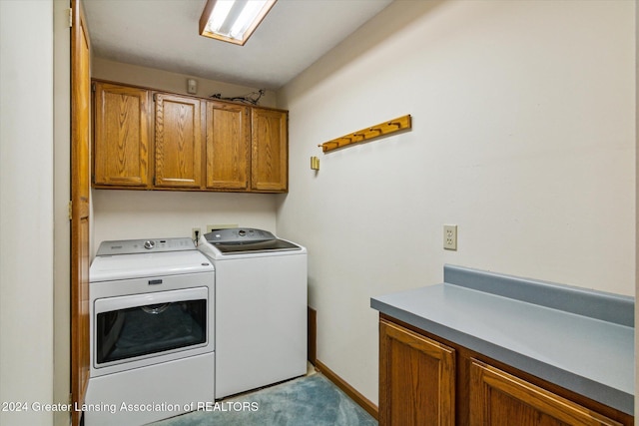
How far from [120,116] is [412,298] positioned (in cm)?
236

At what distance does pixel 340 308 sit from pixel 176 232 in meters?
1.60

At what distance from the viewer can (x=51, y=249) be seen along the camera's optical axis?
1.24 meters

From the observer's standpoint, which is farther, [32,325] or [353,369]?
[353,369]

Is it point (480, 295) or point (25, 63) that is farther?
point (480, 295)

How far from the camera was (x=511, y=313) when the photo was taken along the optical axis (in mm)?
1096

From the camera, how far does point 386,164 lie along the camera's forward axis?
186 cm

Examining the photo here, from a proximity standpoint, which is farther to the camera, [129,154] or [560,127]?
[129,154]

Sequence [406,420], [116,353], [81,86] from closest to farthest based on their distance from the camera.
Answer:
1. [406,420]
2. [81,86]
3. [116,353]

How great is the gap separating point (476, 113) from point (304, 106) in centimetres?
165

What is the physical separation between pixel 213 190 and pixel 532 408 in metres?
2.48

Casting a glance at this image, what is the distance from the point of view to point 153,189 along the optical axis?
246 cm

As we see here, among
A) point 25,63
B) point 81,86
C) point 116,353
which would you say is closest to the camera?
point 25,63

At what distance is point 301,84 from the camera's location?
109 inches

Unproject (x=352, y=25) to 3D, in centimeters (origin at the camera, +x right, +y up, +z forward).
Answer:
(21, 121, 203)

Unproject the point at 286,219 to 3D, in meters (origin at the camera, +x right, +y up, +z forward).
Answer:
(-0.33, -0.07, 3.07)

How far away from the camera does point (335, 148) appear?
229 centimetres

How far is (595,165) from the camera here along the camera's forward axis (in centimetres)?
104

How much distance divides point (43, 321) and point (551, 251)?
1830 millimetres

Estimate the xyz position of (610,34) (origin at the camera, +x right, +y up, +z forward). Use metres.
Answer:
(0.92, 0.57, 1.00)

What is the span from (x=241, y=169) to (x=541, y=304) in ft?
7.60

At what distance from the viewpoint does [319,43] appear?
225cm

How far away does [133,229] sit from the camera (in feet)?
8.61
